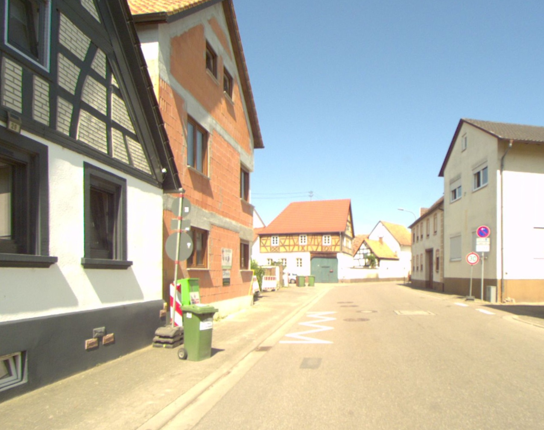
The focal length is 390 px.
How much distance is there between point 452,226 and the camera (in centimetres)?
2404

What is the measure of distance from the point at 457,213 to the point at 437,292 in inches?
245

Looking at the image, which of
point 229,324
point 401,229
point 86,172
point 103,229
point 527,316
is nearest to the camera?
point 86,172

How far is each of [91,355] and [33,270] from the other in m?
1.63

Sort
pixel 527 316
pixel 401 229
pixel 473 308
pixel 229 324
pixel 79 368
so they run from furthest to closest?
pixel 401 229 → pixel 473 308 → pixel 527 316 → pixel 229 324 → pixel 79 368

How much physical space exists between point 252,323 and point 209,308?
1.42m

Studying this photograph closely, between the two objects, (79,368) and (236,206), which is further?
(236,206)

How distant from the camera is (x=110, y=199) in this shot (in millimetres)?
6849

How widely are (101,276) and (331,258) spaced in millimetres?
43662

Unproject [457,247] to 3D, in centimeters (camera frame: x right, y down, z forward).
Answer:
(1158, 200, 2320)

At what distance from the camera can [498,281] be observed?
17.7 meters

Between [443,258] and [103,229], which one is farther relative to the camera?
[443,258]

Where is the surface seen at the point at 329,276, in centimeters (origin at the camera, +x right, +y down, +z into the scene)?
(744, 784, 4830)

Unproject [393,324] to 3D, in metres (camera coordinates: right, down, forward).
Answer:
(3.66, 3.28, 11.00)

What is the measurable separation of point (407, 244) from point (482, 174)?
39.8 metres

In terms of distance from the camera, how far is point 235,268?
14260 mm

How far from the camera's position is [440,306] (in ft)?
53.9

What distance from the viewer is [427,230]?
104 ft

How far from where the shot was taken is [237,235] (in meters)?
14.7

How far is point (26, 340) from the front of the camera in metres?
4.75

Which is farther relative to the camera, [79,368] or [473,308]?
[473,308]

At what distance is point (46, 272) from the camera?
5.18 m

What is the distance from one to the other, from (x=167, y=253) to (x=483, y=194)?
1716 cm
